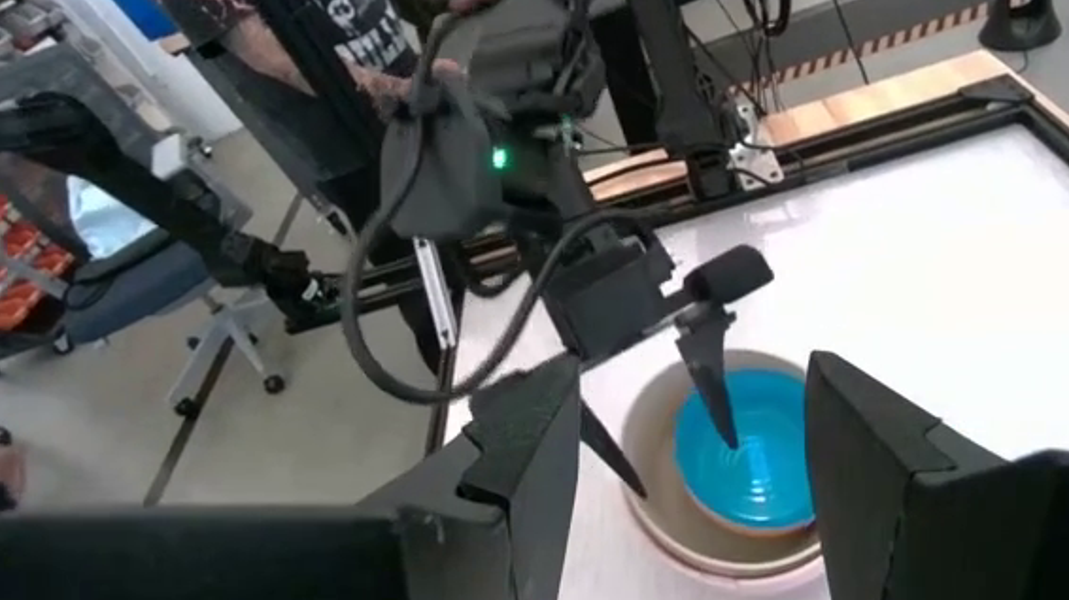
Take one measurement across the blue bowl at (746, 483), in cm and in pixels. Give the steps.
Physical size ≈ 12.4 cm
Edge pixels: (735, 371), (747, 533)
Apparent size = √((747 − 735)² + (533 − 371)²) = 162 px
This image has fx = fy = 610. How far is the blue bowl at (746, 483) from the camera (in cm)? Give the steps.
Distance = focal length × physical size ÷ apparent size = 610 × 12.4 ÷ 162 = 46.7 cm
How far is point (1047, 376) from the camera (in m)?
0.511
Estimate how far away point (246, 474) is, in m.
1.907
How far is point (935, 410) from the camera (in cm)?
52.2
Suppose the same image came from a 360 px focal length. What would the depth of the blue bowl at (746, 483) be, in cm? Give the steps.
Distance = focal length × physical size ÷ apparent size = 360 × 12.4 ÷ 162 = 27.6 cm
